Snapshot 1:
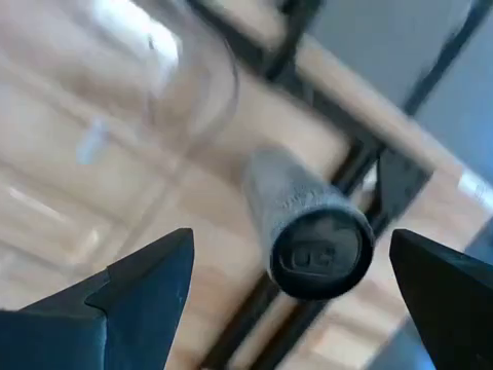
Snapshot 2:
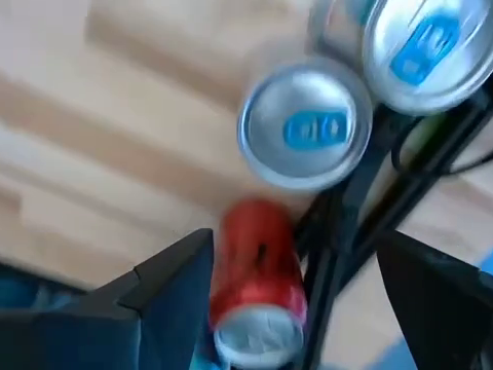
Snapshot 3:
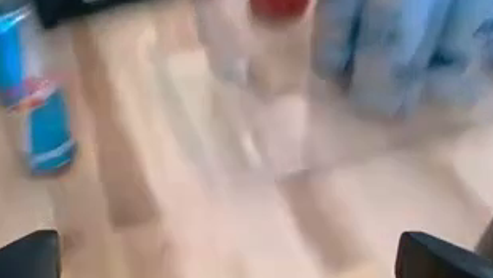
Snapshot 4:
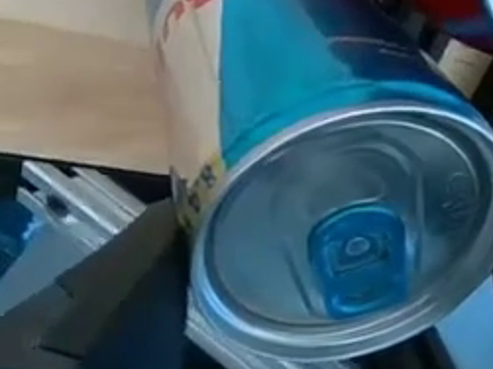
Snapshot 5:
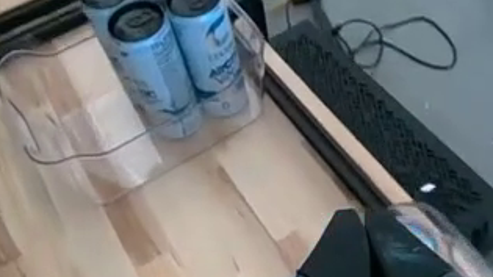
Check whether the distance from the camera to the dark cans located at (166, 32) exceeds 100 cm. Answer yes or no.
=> no
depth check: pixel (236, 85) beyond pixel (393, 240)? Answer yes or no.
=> yes
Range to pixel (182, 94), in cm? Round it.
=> About 55 cm from the camera.
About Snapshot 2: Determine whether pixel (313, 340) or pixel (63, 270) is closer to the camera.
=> pixel (313, 340)
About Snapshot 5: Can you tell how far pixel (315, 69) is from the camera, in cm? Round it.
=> Estimated at 100 cm.
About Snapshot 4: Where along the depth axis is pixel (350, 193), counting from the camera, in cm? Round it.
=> Close to 9 cm.
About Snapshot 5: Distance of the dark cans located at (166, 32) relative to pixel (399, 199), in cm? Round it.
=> Looks like 28 cm.
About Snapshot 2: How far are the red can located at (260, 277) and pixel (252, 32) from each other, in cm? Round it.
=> Around 17 cm, point to point.
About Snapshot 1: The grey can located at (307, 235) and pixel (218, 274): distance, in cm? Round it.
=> Somewhere around 20 cm.
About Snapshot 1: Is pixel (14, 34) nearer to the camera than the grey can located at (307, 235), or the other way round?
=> Looks like the grey can located at (307, 235).
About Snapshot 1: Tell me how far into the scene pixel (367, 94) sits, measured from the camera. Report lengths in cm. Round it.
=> The camera is 30 cm from pixel (367, 94).
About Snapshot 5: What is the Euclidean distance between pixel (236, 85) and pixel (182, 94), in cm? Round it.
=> About 6 cm, straight-line.
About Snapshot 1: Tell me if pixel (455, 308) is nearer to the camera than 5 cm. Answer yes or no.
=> no
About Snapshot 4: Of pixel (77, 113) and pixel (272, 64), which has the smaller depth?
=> The closer one is pixel (272, 64).
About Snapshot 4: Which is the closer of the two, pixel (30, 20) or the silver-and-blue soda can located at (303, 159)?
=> I'd say the silver-and-blue soda can located at (303, 159).
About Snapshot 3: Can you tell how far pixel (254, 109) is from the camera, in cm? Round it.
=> Depth: 47 cm.
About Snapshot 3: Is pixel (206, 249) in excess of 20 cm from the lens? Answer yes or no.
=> yes
